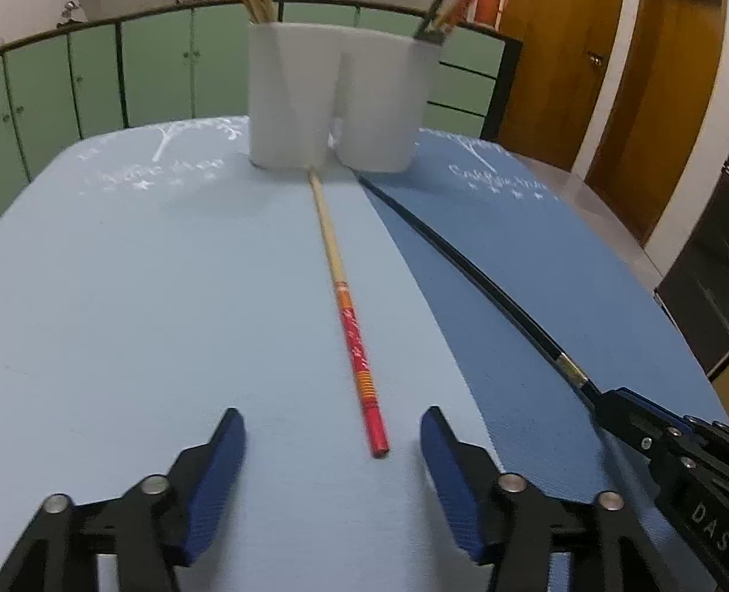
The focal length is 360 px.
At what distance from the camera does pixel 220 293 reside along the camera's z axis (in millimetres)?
165

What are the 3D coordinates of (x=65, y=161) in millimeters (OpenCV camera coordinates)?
(-310, -152, 263)

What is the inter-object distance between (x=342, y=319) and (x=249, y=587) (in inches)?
4.63

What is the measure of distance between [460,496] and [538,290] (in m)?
0.170

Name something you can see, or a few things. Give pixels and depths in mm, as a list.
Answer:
- pale blue mat (97, 303): 146 mm
- bamboo chopstick (341, 296): 172 mm
- white utensil holder (341, 96): 252 mm

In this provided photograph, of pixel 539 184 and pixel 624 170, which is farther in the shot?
pixel 624 170

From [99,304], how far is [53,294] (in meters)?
0.039

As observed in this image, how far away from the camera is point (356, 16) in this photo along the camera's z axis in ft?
4.365

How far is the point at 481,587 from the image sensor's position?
8.7 centimetres

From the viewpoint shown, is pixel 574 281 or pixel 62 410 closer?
pixel 62 410

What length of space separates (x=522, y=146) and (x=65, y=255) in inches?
108.06

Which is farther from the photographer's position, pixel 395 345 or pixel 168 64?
pixel 168 64

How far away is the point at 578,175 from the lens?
234.1 cm

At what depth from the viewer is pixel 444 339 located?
168 millimetres

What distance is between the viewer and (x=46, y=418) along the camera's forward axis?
9.7 cm

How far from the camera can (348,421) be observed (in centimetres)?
12.9

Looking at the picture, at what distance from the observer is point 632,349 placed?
19.3cm

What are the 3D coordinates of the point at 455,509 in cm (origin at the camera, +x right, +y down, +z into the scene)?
(2.5, 5.5, 8.0)
